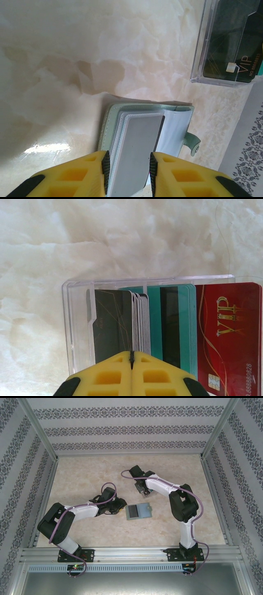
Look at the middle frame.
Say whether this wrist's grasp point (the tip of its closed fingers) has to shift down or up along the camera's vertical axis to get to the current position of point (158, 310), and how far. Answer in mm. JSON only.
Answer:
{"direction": "up", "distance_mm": 27}

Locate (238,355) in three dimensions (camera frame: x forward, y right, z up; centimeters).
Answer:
(10.1, 6.8, -3.6)

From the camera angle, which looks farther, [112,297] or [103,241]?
[103,241]

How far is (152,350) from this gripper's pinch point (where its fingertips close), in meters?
0.02

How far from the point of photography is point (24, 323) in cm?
12.5

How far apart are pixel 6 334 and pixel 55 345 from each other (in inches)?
1.42

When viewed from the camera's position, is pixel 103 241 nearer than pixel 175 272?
Yes

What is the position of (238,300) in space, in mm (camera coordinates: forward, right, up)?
(98, 65, -1)

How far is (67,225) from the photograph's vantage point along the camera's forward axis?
133mm

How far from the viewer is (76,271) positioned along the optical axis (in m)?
0.14

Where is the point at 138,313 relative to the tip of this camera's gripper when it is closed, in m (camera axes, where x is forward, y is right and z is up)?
(0.006, 0.003, 0.027)

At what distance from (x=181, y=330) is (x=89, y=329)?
0.258ft

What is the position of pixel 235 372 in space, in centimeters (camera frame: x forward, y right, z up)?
(10.4, 6.7, -4.8)

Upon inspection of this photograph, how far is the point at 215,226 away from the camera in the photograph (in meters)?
0.19

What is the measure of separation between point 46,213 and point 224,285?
0.466 ft

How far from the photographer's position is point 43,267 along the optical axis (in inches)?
5.03

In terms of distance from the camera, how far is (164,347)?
112 millimetres

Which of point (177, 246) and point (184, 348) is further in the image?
point (177, 246)

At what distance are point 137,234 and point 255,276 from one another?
0.18 meters

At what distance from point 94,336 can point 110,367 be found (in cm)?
6.5

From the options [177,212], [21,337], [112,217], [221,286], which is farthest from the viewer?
[177,212]

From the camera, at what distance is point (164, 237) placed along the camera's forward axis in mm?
165

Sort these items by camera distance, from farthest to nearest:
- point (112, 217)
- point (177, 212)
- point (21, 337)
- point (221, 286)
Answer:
point (177, 212) > point (112, 217) > point (21, 337) > point (221, 286)

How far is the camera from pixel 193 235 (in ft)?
0.59

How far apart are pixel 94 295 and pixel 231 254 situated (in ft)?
0.58

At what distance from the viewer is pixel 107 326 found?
116 millimetres

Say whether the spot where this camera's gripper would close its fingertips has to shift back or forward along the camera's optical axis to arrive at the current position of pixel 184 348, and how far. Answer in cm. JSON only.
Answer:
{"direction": "forward", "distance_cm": 1.8}
